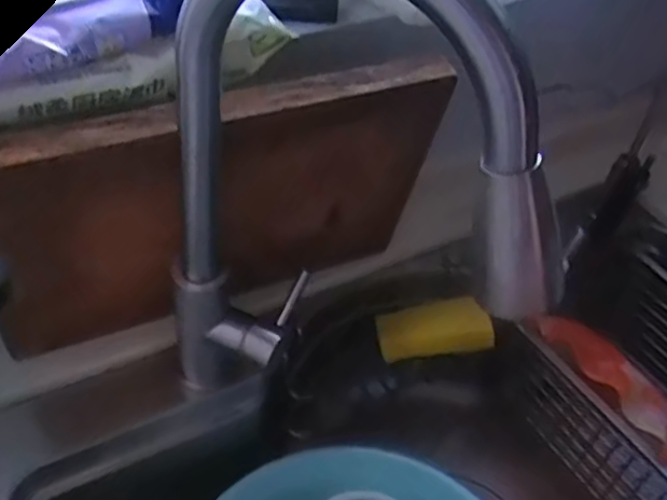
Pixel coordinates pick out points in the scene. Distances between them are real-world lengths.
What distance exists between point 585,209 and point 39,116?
25.82 inches

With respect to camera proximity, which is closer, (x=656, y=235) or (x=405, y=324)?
(x=405, y=324)

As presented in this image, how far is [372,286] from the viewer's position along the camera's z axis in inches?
30.58

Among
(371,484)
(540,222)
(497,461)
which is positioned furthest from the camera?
(497,461)

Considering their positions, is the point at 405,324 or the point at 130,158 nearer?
the point at 130,158

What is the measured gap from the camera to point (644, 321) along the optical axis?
84.0 cm

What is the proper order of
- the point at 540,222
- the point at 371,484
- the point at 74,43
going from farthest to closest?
1. the point at 371,484
2. the point at 74,43
3. the point at 540,222

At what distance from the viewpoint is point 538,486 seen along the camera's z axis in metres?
0.81

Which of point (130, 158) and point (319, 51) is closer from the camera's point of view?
point (130, 158)

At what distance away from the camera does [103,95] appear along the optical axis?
1.474 feet

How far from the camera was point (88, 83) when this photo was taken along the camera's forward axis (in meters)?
0.44

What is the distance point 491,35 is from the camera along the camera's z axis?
1.055ft

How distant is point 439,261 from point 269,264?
0.19 meters

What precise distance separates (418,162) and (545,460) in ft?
1.30

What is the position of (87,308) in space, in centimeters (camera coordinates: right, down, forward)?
(-20.9, 5.0, 58.6)

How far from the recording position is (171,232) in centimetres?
53.9

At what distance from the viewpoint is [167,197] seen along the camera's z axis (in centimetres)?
50.1

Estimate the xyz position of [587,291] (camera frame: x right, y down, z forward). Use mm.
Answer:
(317, 52, 879)

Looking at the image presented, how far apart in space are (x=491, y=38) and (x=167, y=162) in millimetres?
235

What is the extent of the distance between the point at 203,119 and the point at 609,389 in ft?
1.47

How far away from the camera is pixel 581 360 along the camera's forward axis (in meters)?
0.66

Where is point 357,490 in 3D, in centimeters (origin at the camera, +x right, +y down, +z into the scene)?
(2.3, 23.3, 67.6)

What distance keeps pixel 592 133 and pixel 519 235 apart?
0.58 meters
